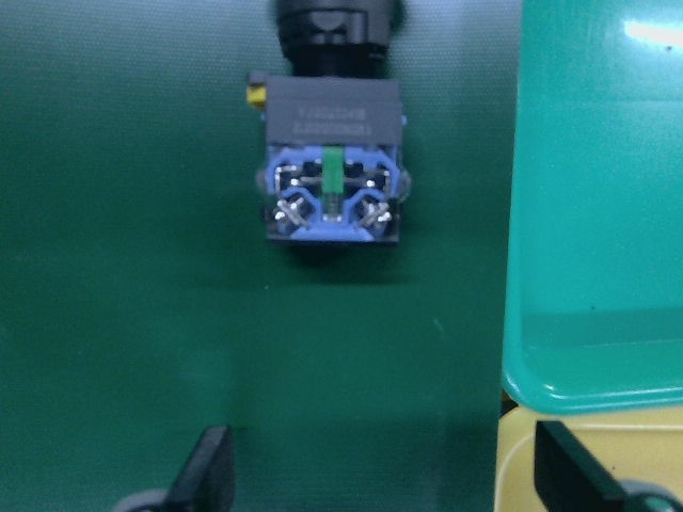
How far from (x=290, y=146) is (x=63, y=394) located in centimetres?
9.6

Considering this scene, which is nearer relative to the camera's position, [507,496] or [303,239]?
[303,239]

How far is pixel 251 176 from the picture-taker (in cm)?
13.9

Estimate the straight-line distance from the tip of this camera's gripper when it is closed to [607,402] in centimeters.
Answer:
10.0

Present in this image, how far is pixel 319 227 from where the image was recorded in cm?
12.2

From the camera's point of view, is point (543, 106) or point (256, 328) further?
point (543, 106)

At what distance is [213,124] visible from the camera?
13.7cm

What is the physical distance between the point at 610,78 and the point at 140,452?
0.757ft

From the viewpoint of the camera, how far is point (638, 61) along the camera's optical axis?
0.699ft

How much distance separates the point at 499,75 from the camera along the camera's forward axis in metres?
0.141

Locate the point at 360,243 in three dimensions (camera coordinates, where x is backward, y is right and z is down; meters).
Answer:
(-0.136, 0.005, -0.004)

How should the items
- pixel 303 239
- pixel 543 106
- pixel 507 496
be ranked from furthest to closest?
1. pixel 507 496
2. pixel 543 106
3. pixel 303 239

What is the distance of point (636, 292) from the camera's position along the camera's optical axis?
22.2cm

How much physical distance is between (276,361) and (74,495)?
0.071m

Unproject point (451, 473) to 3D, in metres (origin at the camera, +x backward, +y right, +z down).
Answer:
(-0.154, 0.034, 0.067)

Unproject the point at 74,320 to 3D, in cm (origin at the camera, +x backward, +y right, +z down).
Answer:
(-13.9, -7.5, 1.8)

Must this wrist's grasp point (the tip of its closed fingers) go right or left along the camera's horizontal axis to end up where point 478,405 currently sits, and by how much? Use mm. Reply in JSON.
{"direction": "right", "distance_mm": 29}

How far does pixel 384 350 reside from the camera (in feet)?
0.484

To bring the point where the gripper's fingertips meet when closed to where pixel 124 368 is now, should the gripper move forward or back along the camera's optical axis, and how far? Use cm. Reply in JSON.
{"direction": "back", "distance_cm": 1.9}

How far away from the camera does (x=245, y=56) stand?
135mm

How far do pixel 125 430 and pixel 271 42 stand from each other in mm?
118

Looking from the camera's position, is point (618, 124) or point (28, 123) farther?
point (618, 124)

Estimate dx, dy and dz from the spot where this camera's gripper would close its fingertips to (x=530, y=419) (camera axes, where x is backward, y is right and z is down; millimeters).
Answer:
(-39, 64, 8)

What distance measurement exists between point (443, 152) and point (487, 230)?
2.7 centimetres

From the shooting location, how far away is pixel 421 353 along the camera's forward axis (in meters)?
0.149

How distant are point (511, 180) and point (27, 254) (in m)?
0.138

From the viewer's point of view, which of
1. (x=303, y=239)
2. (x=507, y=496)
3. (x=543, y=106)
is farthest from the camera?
(x=507, y=496)
